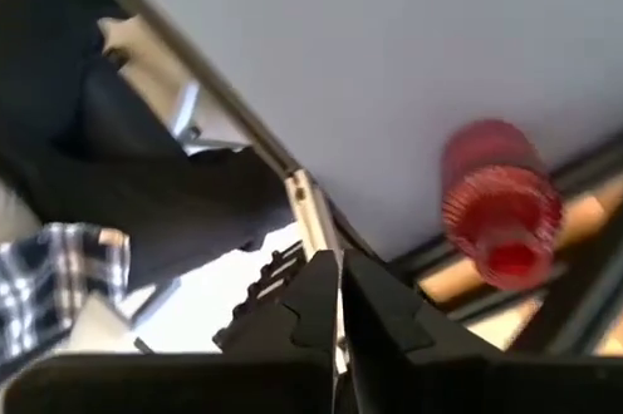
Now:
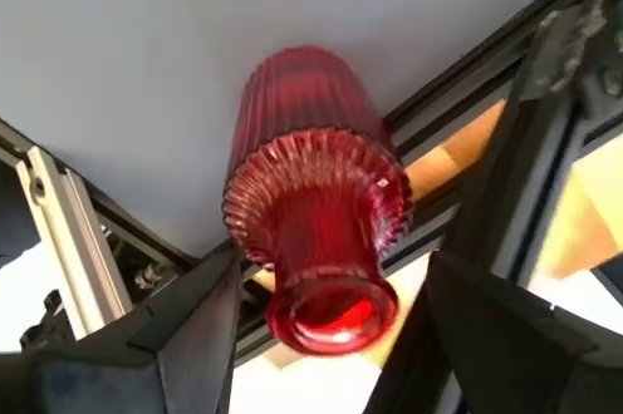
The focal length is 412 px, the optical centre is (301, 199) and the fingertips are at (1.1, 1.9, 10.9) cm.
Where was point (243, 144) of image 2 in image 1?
[454, 173]
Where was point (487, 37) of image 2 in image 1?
out of view
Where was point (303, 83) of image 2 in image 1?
[494, 139]
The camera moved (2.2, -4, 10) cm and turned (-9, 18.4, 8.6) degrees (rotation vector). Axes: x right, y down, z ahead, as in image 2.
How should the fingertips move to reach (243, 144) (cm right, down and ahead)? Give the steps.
Match in image 1: (454, 173)
Lens distortion: small
Without the rotation = (454, 173) rotated by (9, -18.4, -8.6) degrees = (307, 98)
Parallax in x = 307 - 243 = 64 px
Pixels from centre = 307 - 301 = 6 px
Depth = (focal length · move right - pixels from centre · move ahead) / parallax = (412 · 2.2 - 6 · 10) / 64 = (906.4 - 60) / 64 = 846.4 / 64 = 13.2 cm
Right of the camera = (x - centre x) · depth / focal length = (243 - 301) · 13.2 / 412 = -1.9 cm
Down from the camera = (y - centre y) · depth / focal length = (144 - 199) · 13.2 / 412 = -1.8 cm
Offset = (right, down, depth) - fingertips = (-1.9, -1.8, 13.2) - (1.1, 1.9, 10.9) = (-3.0, -3.7, 2.3) cm
Is that point where the fingertips would close? no
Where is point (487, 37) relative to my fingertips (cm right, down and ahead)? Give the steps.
Match in image 1: out of view, so can't triangulate
Estimated depth ≈ 18.0 cm
Right of the camera = (x - centre x) · depth / focal length = (487 - 301) · 18.0 / 412 = 8.1 cm
Down from the camera = (y - centre y) · depth / focal length = (37 - 199) · 18.0 / 412 = -7.1 cm
Offset = (right, down, depth) - fingertips = (8.1, -7.1, 18.0) - (1.1, 1.9, 10.9) = (7.0, -9.0, 7.1) cm
Is that point where the fingertips would close? no
